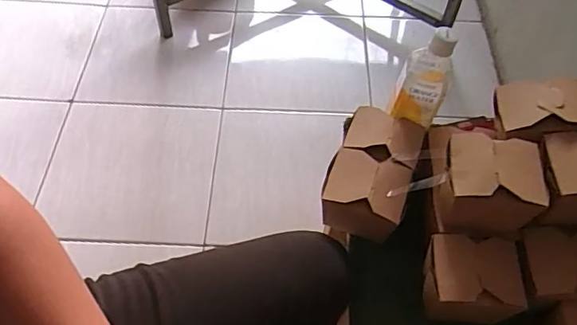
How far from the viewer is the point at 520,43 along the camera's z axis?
1783mm

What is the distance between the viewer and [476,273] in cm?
56.9

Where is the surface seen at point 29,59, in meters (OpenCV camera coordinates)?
(-0.747, -0.298, 1.476)

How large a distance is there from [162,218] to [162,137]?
232mm

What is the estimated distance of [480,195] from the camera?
0.533 meters

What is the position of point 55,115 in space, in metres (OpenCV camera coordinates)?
(-0.636, -0.127, 1.392)

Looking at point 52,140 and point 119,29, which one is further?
point 119,29

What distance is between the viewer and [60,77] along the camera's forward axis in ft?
4.740

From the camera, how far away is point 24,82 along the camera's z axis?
4.650 feet

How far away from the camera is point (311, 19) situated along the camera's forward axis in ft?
5.589

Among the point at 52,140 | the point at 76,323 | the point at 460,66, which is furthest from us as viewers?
the point at 460,66

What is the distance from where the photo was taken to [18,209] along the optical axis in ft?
1.165

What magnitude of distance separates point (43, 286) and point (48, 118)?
118.9cm

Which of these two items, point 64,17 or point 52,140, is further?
point 64,17

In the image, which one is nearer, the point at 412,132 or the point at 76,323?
the point at 76,323

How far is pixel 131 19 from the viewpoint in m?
1.672

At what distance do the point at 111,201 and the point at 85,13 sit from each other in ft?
2.417

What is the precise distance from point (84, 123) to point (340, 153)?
937 mm

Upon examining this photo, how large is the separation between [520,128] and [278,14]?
1237 mm

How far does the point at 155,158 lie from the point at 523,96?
959mm

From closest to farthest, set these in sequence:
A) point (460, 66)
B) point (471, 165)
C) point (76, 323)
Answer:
point (76, 323) → point (471, 165) → point (460, 66)

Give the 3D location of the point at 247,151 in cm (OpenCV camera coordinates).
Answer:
(-10.8, -2.8, 134.4)

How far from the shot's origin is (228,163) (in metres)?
1.326
